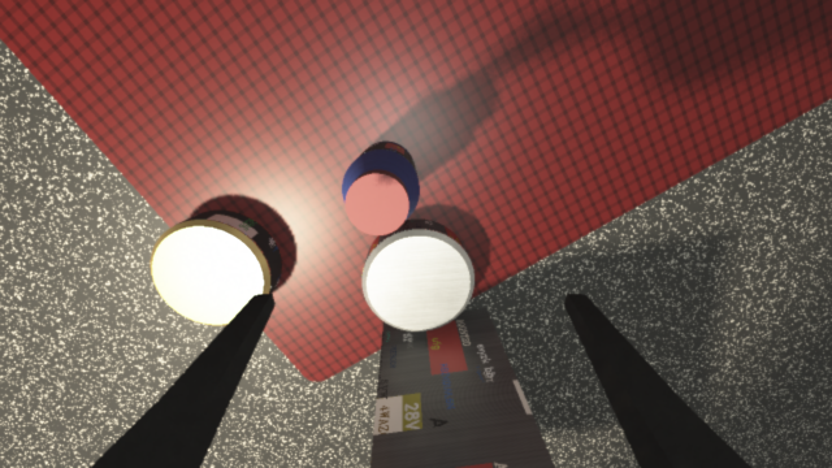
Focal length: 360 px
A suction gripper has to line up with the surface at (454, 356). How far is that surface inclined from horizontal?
90 degrees
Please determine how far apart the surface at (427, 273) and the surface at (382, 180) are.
0.114 meters
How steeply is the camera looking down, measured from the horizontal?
71 degrees
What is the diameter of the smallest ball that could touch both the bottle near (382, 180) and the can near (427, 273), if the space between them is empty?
0.019 meters
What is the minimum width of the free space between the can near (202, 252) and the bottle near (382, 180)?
0.082 meters
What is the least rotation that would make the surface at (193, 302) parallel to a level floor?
0 degrees
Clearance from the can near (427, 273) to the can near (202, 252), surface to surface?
0.067 meters
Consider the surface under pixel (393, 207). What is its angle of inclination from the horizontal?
0 degrees
